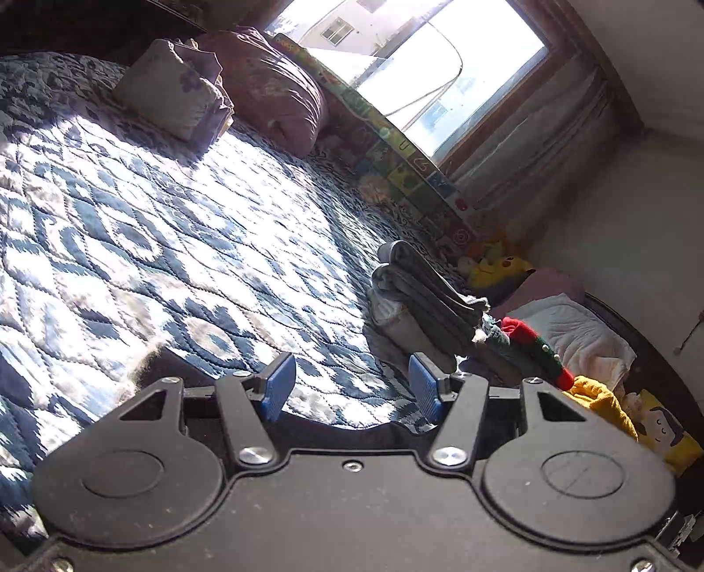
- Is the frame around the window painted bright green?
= No, the window frame is brown.
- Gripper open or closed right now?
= The gripper is open, with a clear gap between its two fingers.
- Would you say the point at (271, 48) is behind the pillow at (172, 93), depth-wise, from the camera's view? Write 1 for yes and 0 for no.
= 1
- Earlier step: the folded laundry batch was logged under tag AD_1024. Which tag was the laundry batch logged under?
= It was logged under tag AD_1024.
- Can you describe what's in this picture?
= A dark gripper with blue-tipped fingers is in front of a sunlit bed with a patterned cover, pillows, a pile of folded clothes and some yellow plush-looking items near a window.
